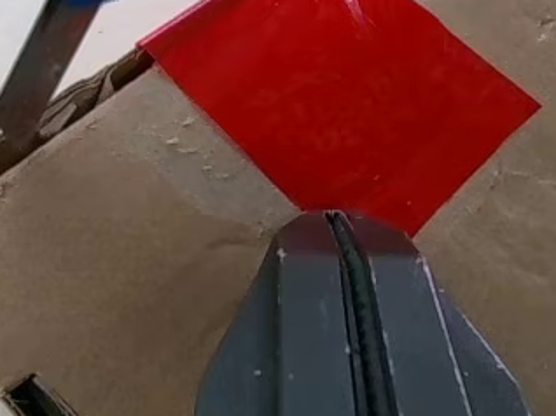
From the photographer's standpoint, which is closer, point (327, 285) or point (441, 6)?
point (327, 285)

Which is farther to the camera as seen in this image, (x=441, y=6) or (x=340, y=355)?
(x=441, y=6)

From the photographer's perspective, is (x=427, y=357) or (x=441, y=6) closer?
(x=427, y=357)

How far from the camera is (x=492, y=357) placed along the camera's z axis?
68 millimetres

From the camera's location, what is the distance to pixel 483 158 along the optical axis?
115 mm

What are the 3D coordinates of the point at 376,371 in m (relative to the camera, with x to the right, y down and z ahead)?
(0.009, 0.015, 0.063)

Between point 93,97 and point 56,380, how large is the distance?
48 mm

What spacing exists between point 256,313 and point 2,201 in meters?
0.05

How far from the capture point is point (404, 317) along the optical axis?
69 millimetres

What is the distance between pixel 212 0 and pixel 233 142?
3.0 centimetres

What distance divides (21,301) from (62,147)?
2.6 cm

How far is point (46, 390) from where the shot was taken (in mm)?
94

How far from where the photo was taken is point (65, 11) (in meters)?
0.10

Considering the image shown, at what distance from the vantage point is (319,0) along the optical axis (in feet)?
0.42

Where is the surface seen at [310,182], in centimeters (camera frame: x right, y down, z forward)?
(0.5, -0.4, 11.2)

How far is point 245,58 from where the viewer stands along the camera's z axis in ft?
0.40

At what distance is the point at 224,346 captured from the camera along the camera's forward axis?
6.9 cm

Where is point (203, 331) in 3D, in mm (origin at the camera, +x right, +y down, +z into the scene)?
(-11, 17, 99)

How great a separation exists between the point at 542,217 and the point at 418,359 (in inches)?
2.21

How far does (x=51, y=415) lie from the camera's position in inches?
3.71
